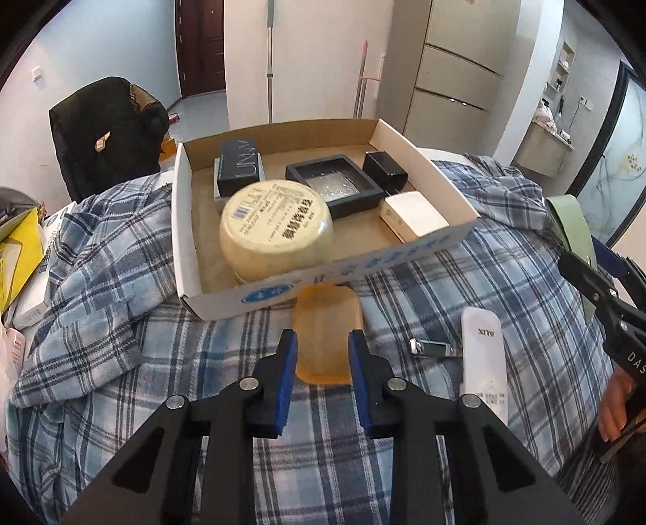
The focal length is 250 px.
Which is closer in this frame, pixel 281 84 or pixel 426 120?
pixel 426 120

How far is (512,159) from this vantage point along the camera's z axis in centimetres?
127.2

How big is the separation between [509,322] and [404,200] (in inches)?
5.72

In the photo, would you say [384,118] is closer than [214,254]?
No

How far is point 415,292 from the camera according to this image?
7.11 inches

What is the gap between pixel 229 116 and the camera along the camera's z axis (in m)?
1.241

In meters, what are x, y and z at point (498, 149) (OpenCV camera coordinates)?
(1.173, -0.823, 1.200)

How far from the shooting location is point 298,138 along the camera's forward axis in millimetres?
249

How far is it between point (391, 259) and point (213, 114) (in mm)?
3010

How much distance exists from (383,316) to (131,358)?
17.4cm

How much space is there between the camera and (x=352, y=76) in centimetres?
113.7

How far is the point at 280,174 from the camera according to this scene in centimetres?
23.4

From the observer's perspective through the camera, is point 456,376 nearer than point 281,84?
Yes

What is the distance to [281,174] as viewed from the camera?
234 millimetres

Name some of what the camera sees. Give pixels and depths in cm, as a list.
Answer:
- plaid-covered tabletop [121,283]: 13.6 cm
- cardboard box [363,264]: 15.8 cm
- amber soap bar [326,331]: 13.7 cm

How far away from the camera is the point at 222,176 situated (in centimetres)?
17.0

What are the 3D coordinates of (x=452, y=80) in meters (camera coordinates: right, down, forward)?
(0.618, -0.916, 0.790)

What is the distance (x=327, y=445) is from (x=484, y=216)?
294mm
